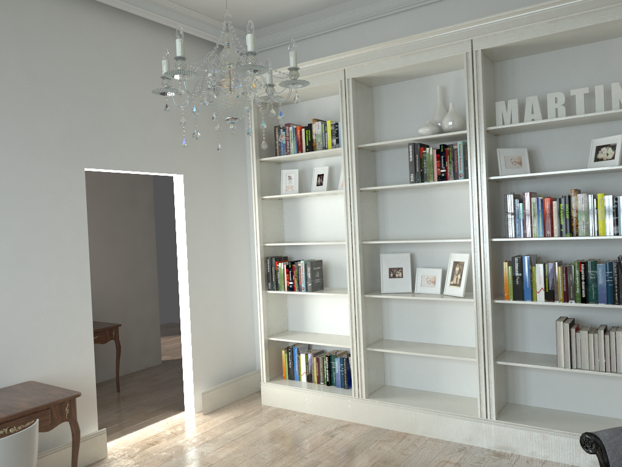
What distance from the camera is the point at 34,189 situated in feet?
11.3

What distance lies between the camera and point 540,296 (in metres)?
3.43

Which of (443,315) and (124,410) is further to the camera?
(124,410)

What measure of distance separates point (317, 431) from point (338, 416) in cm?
28

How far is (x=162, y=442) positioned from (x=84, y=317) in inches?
42.5

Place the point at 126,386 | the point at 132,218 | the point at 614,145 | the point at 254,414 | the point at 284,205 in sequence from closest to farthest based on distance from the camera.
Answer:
the point at 614,145 < the point at 254,414 < the point at 284,205 < the point at 126,386 < the point at 132,218

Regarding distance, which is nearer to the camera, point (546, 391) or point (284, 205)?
point (546, 391)

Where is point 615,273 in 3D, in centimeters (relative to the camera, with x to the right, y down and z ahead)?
(180, 24, 318)

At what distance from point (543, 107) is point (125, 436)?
3850 mm

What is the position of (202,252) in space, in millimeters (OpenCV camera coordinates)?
(-936, 160, 4650)

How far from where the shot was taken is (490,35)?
11.4 feet

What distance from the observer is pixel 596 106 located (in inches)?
129

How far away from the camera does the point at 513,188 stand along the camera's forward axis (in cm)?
379

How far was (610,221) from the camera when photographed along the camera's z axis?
3.21 meters

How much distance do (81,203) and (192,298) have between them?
1260 millimetres

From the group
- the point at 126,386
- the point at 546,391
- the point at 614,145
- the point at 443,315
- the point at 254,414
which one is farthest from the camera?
the point at 126,386

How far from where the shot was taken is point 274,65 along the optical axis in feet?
16.2

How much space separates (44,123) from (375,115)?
243 cm

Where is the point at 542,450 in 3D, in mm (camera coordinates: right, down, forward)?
(1455, 1363, 3382)

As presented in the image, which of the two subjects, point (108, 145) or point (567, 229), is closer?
point (567, 229)

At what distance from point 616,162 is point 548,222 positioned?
20.1 inches

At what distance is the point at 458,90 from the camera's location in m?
3.99

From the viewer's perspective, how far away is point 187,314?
4.52 m
